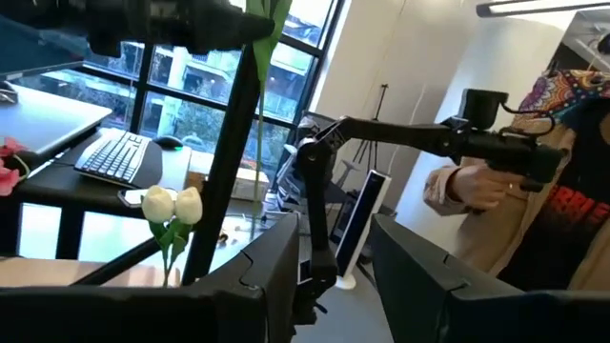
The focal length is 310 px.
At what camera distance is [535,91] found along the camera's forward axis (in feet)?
4.76

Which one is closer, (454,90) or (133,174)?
(133,174)

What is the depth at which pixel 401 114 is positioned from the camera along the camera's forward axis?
343.0 cm

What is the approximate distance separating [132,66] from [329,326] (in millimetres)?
2801

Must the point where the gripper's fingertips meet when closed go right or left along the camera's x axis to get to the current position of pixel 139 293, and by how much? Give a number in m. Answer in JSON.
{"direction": "left", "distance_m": 0.030}

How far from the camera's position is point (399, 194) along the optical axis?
137.96 inches

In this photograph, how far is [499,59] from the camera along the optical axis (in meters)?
2.76

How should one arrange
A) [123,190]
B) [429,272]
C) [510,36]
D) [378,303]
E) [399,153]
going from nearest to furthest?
[429,272] < [123,190] < [378,303] < [510,36] < [399,153]

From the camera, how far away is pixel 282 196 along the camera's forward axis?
3.28 metres

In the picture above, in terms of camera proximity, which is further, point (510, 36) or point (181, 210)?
point (510, 36)

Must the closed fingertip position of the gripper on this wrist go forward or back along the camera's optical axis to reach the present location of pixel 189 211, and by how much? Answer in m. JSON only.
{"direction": "forward", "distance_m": 0.252}

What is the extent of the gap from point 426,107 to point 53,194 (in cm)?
339.3

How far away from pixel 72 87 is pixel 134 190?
2.71 m

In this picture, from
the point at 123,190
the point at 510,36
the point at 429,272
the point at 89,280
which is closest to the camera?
the point at 429,272

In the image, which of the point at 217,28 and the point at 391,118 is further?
the point at 391,118

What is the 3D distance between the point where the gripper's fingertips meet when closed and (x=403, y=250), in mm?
36

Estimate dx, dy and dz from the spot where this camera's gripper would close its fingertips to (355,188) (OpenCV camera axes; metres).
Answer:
(0.478, 0.123, 3.097)

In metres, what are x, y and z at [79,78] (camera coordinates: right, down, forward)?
(-2.078, -0.873, 2.778)

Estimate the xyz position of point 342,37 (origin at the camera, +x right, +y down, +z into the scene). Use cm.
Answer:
(34.4, -135.5, 304.5)

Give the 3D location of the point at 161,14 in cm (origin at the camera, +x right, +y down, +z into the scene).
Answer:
(-12.7, -13.9, 26.6)

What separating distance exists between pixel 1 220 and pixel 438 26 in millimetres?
3587

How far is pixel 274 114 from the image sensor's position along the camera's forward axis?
3487 millimetres

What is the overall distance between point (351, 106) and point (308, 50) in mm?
765

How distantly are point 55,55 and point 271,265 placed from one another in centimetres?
123.5

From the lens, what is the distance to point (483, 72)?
284.8 centimetres

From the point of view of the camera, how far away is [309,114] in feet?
9.66

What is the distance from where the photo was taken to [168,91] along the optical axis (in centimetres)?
304.9
